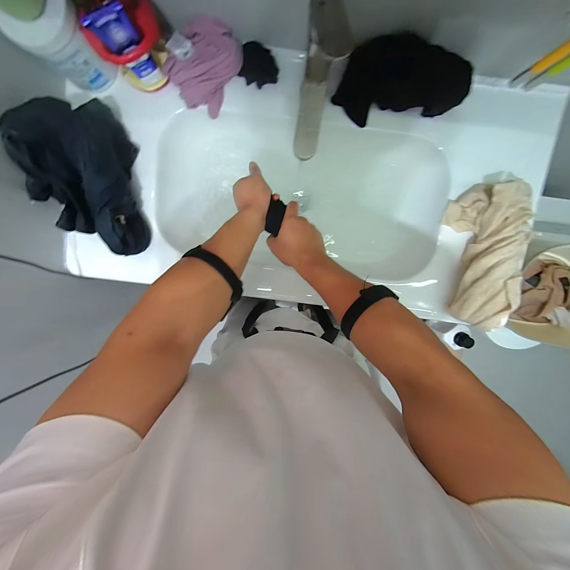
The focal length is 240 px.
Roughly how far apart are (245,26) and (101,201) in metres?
0.427

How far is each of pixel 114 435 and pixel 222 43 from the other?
0.597m

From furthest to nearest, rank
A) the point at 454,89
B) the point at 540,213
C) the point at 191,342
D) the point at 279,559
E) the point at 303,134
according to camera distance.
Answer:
the point at 540,213 > the point at 454,89 > the point at 303,134 > the point at 191,342 > the point at 279,559

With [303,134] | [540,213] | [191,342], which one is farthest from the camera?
[540,213]

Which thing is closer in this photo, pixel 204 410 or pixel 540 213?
pixel 204 410

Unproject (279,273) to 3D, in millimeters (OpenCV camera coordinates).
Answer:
(-16, -36, 760)

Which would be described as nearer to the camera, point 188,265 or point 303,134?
point 188,265

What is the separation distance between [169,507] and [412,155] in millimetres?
656

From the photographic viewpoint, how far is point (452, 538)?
0.141m

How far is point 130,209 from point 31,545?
48.9 centimetres

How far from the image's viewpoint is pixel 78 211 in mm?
442

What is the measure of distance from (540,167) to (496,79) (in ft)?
0.661

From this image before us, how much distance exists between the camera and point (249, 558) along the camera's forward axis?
12.3 cm

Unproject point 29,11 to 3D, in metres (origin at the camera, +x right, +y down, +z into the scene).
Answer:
(-0.383, -0.410, 0.362)

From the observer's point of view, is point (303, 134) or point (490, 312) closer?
point (303, 134)

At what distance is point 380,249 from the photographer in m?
0.589

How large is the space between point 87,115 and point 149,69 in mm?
140

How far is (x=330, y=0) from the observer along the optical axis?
1.056ft

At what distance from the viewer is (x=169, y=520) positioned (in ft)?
0.432

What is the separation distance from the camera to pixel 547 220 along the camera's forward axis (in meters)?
1.013

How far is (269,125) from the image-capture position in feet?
1.750

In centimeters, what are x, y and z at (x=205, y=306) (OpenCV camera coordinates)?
(-9.8, 2.7, 29.8)

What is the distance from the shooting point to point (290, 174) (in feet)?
1.940
